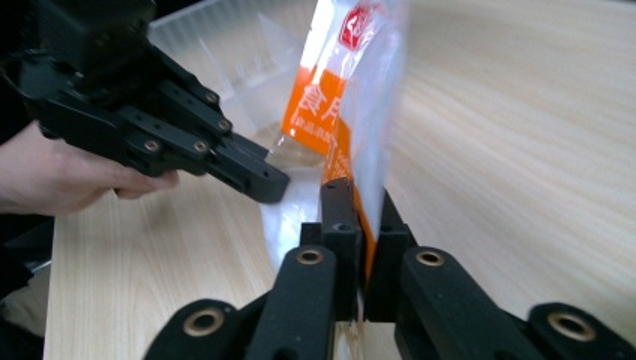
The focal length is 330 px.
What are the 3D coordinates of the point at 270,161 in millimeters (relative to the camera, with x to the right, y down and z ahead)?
(-25, -10, 177)

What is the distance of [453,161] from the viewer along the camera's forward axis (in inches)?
9.68

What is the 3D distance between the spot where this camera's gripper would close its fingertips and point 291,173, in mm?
63

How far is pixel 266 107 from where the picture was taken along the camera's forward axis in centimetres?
30.6

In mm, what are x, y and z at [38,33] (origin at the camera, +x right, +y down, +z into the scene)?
(-126, -66, 146)

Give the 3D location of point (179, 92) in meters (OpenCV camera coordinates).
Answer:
(-0.081, -0.051, 0.189)

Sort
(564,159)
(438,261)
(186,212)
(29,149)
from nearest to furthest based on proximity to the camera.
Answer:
(438,261) → (29,149) → (564,159) → (186,212)

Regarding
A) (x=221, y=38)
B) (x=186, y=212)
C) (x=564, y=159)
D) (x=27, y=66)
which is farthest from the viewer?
(x=221, y=38)

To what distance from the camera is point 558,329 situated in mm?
51

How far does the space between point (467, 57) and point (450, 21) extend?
0.089 m

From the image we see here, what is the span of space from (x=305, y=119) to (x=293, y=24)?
30.4 centimetres

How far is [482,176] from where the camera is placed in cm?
23.1

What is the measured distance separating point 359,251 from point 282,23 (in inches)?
15.38

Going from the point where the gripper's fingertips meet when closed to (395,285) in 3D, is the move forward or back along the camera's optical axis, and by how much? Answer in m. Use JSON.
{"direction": "back", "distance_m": 0.037}

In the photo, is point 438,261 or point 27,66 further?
point 27,66

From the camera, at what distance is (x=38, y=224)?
1.088 metres

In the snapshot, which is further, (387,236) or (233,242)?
(233,242)

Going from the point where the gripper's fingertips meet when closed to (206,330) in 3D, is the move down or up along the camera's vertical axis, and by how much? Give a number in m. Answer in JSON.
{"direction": "down", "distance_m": 0.018}

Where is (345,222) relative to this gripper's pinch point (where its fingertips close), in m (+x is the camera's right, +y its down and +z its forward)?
(-0.002, 0.004, -0.034)

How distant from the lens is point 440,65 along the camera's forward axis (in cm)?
33.6

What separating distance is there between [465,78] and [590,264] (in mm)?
197

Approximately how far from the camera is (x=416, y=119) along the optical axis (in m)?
0.288

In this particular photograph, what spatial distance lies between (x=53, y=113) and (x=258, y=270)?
0.144m

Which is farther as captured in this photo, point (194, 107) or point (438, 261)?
point (194, 107)

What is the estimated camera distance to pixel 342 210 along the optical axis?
8.5 cm

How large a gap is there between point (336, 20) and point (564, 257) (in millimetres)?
176

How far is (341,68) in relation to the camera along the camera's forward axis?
0.132m
